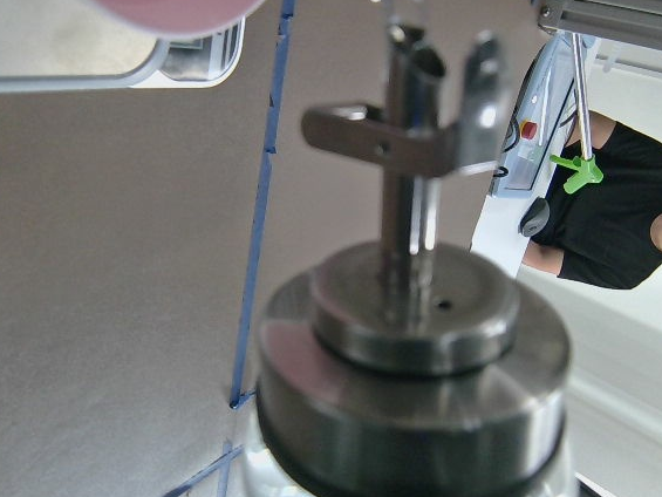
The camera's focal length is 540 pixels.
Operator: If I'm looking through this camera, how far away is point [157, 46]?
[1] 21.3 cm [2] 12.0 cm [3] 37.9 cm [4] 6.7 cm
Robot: [1] 21.3 cm
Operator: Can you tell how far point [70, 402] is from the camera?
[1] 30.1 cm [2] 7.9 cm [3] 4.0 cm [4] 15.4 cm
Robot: [1] 30.1 cm
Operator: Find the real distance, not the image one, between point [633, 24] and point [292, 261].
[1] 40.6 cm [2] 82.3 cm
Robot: [1] 40.6 cm
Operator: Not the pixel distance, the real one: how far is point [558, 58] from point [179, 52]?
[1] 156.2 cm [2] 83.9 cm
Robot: [2] 83.9 cm
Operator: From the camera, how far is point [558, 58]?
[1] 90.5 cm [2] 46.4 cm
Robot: [1] 90.5 cm
